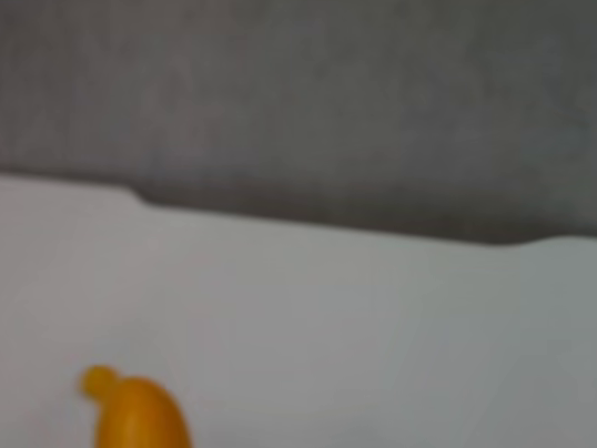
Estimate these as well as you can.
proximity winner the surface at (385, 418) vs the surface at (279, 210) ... the surface at (385, 418)
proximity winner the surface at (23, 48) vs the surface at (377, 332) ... the surface at (377, 332)
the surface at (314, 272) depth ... 503 mm
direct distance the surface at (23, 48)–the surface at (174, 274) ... 248 mm
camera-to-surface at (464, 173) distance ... 506 mm
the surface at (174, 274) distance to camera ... 526 mm
